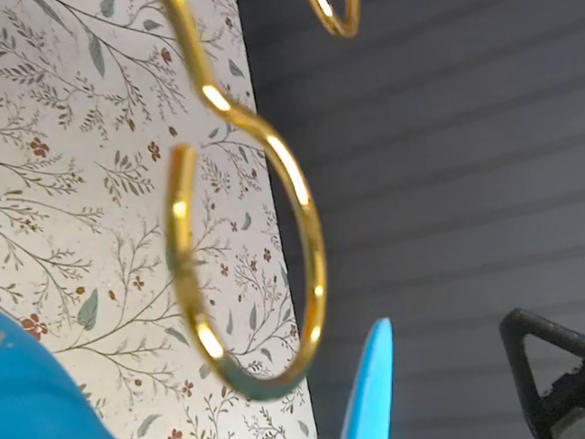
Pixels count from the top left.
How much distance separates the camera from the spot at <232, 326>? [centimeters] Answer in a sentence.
The camera is separated from the spot at <232, 326> by 61.1 centimeters.
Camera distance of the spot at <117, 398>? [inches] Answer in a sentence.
Relative to the camera, the spot at <117, 398> sits at a depth of 18.1 inches.
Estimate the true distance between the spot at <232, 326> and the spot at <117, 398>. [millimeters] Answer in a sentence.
The 3D distance between the spot at <232, 326> and the spot at <117, 398> comes to 172 millimeters.
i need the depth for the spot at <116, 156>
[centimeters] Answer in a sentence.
In camera coordinates, the spot at <116, 156> has a depth of 51.8 centimeters.
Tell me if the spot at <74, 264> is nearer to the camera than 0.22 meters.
no
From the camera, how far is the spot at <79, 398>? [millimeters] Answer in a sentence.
Looking through the camera, the spot at <79, 398> is about 129 millimeters away.
